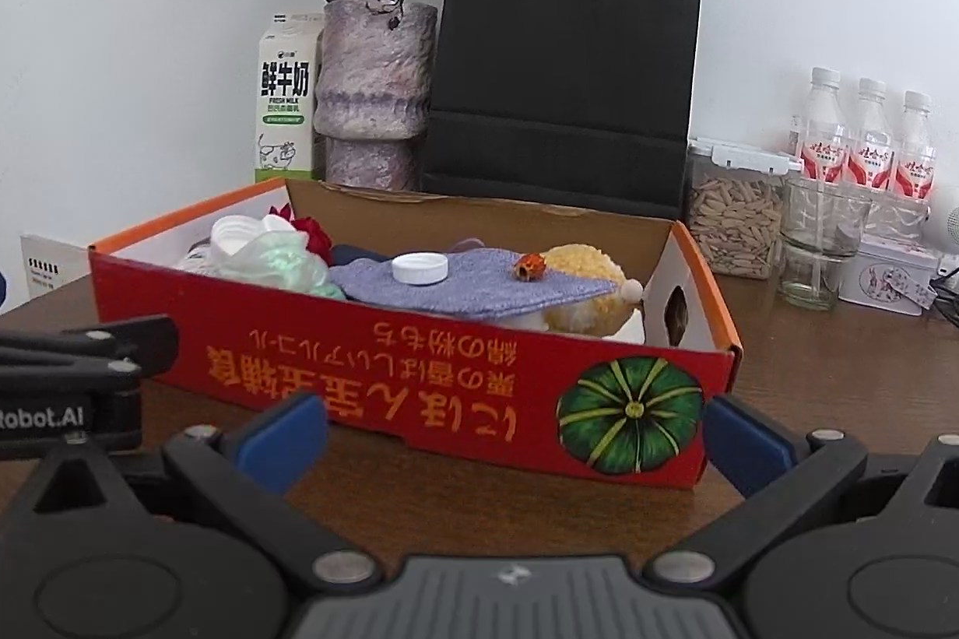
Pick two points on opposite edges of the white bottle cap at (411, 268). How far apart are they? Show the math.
Real span ≈ 3.0 cm
Opposite edges: (391, 268), (447, 268)
Span in pixels = 447 - 391 = 56 px
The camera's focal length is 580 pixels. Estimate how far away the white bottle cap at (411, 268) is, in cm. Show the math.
Distance from the camera = focal length · real span / span in pixels = 580 · 3.0 / 56 = 31.1 cm
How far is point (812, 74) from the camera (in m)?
0.548
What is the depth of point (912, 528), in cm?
5.4
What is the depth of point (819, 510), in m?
0.068
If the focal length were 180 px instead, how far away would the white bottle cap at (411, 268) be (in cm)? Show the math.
Distance from the camera = focal length · real span / span in pixels = 180 · 3.0 / 56 = 9.6 cm
